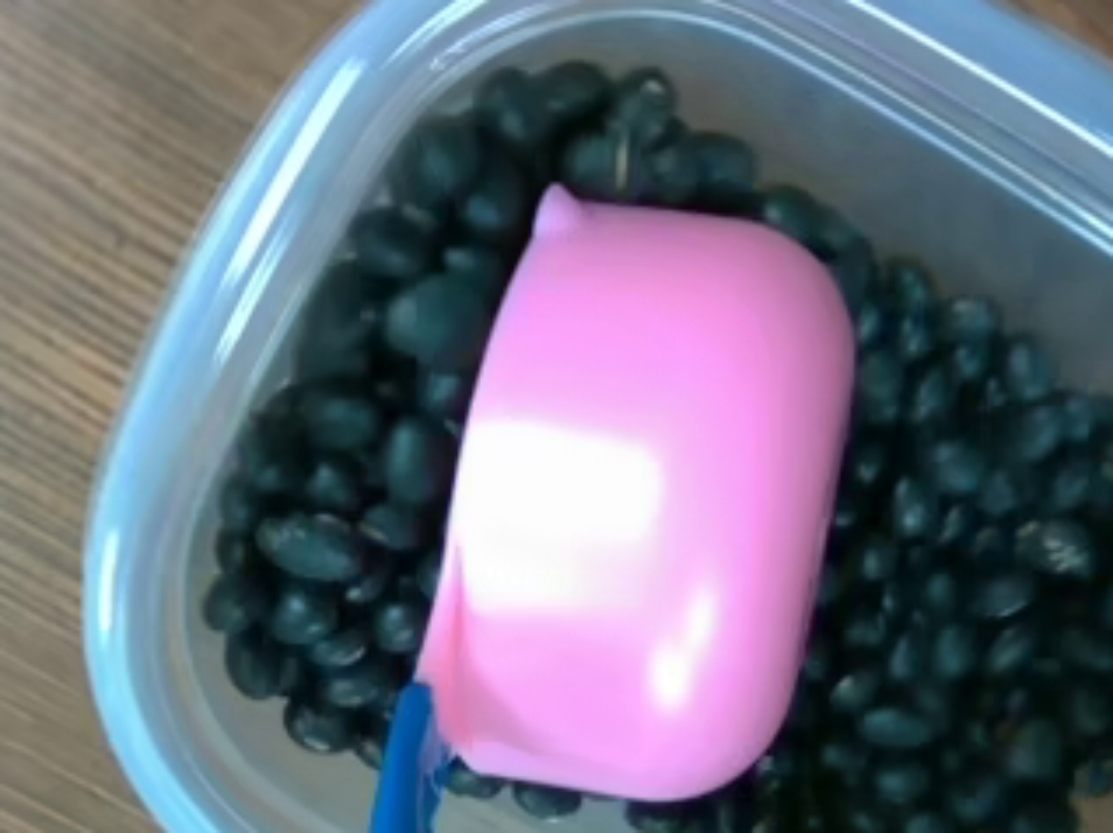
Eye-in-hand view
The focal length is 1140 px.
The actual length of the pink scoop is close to 7.2 centimeters.
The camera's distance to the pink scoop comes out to 12.8 centimeters.
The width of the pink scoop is 4.6 centimeters.
